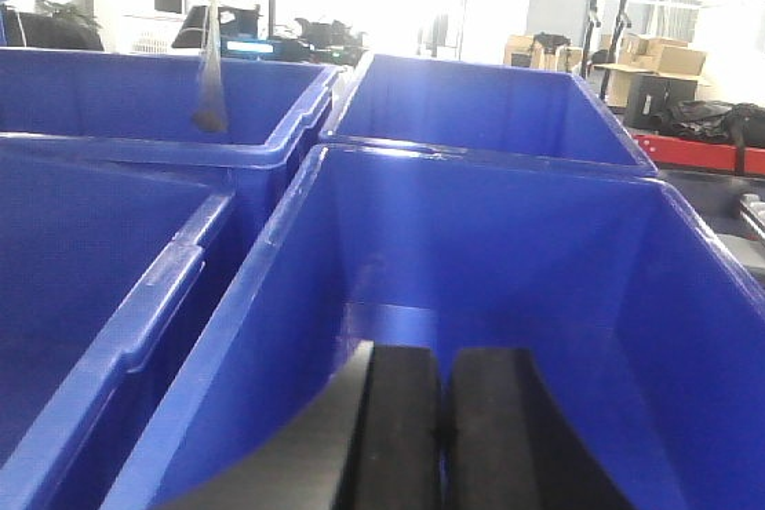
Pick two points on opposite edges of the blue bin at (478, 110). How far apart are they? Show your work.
Actual size ≈ 34.0 cm
Edges: (345, 96), (620, 126)
Size in pixels = √((620 - 345)² + (126 - 96)²) = 277 px
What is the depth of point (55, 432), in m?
0.286
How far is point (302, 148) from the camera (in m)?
0.635
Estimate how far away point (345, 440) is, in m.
0.086
